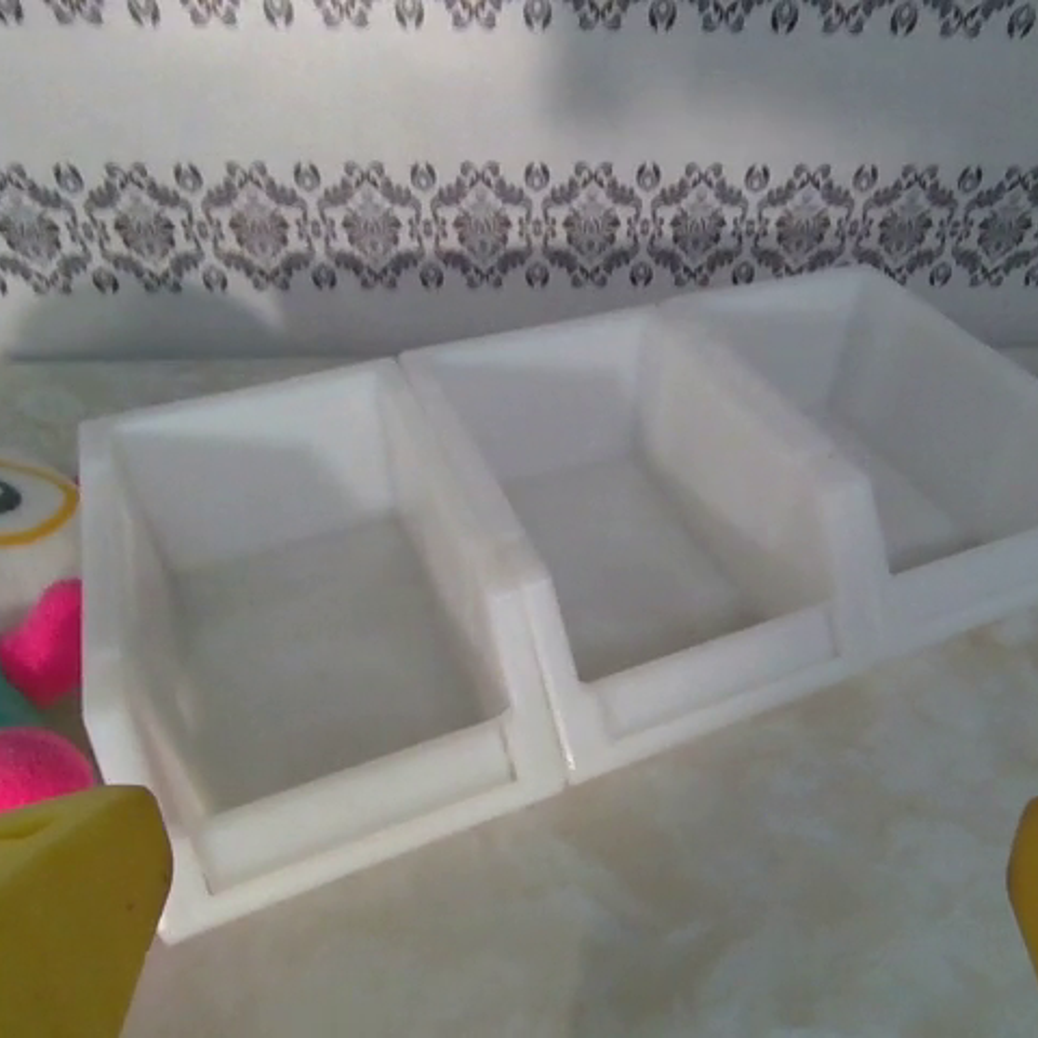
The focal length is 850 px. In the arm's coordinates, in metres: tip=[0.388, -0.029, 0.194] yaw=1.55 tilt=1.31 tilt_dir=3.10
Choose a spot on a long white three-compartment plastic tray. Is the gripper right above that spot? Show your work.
Long white three-compartment plastic tray: at (483, 543)
Where the gripper would land: below the picture
Gap right in the picture ≈ -0.026 m
Gap up in the picture ≈ 0.153 m
Picture right, in the arm's axes = (cos(yaw), sin(yaw)) = (cos(1.55), sin(1.55)) = (0.021, 1.000)
Picture up, in the arm's axes = (-sin(yaw), cos(yaw)) = (-1.000, 0.021)
Move = gap right × picture right + gap up × picture up = -0.026 × (0.021, 1.000) + 0.153 × (-1.000, 0.021) = (-0.154, -0.023) m
Goal = tip + move = (0.388, -0.029) + (-0.154, -0.023) = (0.234, -0.052) m
Length of the move = √((-0.154)² + (-0.023)²) = 0.156 m
Lined up (within 0.02 m)? 0.156 ≥ 0.02, so no
